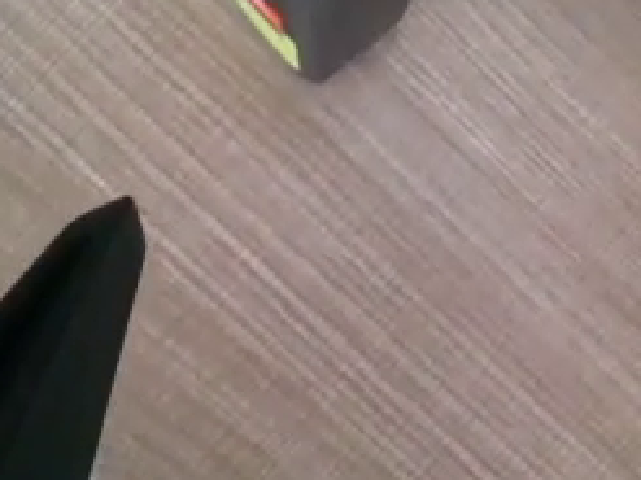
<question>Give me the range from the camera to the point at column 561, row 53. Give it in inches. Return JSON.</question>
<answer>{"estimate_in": 9.8}</answer>
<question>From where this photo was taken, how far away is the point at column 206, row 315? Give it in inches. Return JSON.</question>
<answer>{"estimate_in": 9.4}</answer>
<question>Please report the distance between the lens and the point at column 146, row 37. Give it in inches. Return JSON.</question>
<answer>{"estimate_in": 9.6}</answer>
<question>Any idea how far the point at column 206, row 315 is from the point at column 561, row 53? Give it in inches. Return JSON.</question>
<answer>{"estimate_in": 5.0}</answer>
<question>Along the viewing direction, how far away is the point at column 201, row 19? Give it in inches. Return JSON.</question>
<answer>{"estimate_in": 9.6}</answer>
